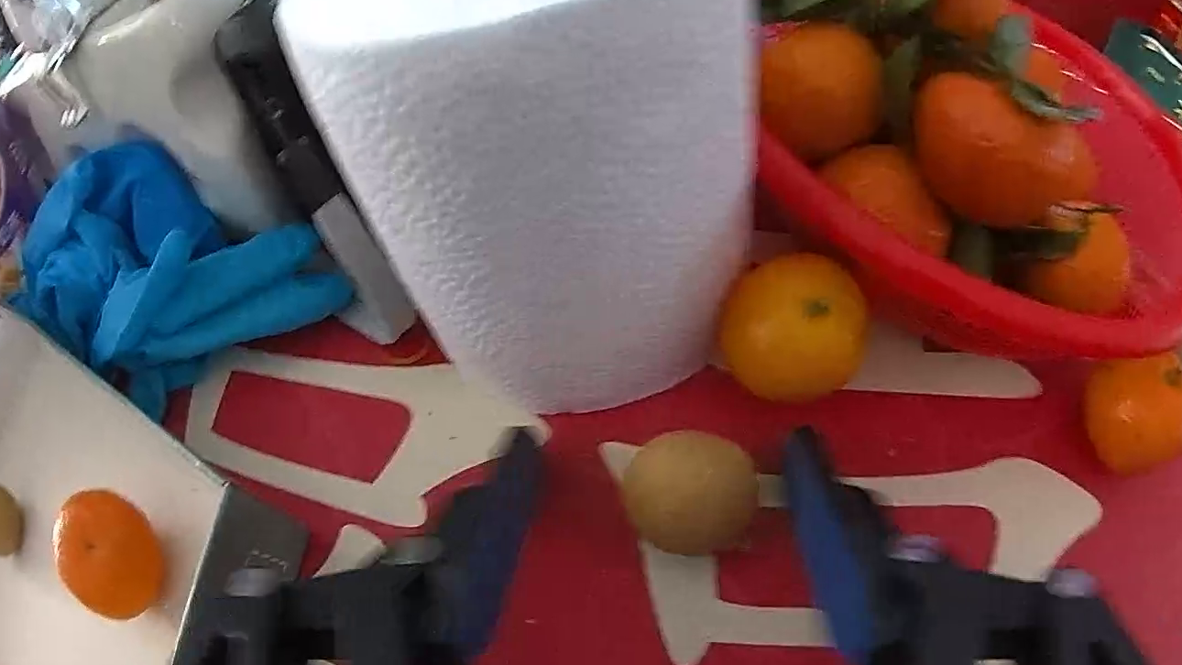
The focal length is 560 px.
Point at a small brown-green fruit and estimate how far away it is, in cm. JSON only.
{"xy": [690, 491], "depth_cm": 10.0}
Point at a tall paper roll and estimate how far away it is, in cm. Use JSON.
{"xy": [528, 134], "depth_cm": 6.8}
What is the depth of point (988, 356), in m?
0.138
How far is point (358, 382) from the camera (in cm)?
13.6
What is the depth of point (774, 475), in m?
0.123
